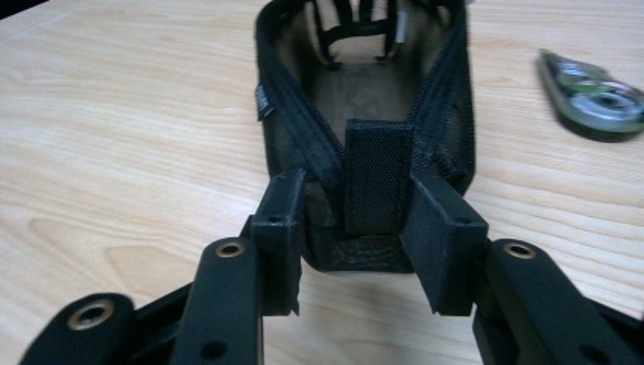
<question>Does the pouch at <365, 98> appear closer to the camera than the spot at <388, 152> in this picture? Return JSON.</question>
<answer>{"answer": false}</answer>
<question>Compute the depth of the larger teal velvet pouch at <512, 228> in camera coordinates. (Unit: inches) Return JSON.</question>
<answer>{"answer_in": null}</answer>
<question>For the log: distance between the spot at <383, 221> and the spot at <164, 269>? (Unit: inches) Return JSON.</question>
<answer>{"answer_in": 4.7}</answer>
